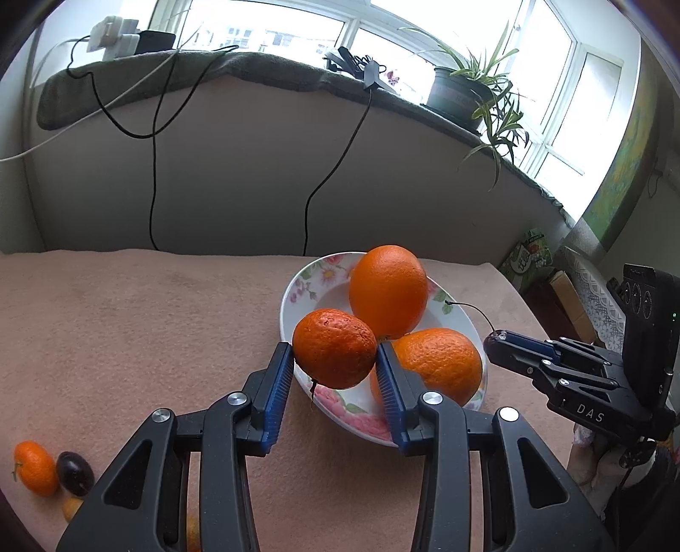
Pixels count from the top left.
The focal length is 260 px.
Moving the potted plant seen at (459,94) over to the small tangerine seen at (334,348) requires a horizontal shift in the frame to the left.
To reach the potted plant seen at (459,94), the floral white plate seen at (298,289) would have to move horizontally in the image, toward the right.
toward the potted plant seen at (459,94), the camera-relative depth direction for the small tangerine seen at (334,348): farther
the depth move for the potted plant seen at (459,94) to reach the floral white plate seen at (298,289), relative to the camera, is closer
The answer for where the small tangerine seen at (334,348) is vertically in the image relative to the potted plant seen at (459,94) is down.
